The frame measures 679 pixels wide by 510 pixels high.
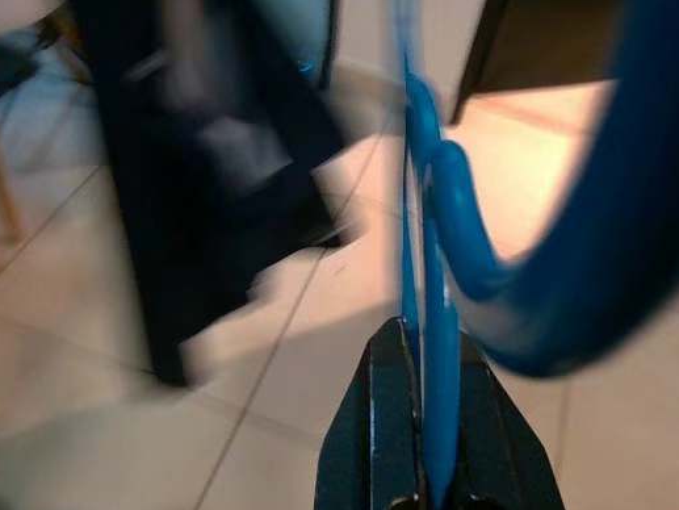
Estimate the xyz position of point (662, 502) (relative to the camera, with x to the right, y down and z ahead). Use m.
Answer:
(0.494, 0.379, 0.766)

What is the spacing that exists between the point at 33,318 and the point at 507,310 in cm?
105.2

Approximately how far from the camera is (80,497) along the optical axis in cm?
81.4

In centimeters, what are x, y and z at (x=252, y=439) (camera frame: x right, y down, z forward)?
(-13.4, 28.7, 82.6)

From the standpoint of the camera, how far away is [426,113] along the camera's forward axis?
8.8 cm

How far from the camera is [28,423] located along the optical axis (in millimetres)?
861

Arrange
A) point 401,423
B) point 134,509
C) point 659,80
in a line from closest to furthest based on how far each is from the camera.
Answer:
point 659,80 < point 401,423 < point 134,509

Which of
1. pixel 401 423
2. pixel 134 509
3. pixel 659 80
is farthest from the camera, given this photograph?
pixel 134 509

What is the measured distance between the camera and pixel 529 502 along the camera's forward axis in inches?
2.44

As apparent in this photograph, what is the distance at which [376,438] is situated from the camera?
7.0 cm

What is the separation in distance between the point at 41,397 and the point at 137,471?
210mm

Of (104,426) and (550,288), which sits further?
(104,426)

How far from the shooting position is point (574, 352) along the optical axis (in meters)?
0.058

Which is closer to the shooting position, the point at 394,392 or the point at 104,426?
the point at 394,392

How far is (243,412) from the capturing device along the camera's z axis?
0.846 metres

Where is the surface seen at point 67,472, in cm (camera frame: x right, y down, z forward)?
(-41.7, 33.5, 83.0)

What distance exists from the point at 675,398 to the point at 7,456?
3.535 ft

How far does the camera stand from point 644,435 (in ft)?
2.673

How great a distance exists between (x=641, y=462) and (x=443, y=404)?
0.916 metres

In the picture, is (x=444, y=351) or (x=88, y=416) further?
(x=88, y=416)

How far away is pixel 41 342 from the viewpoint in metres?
0.925
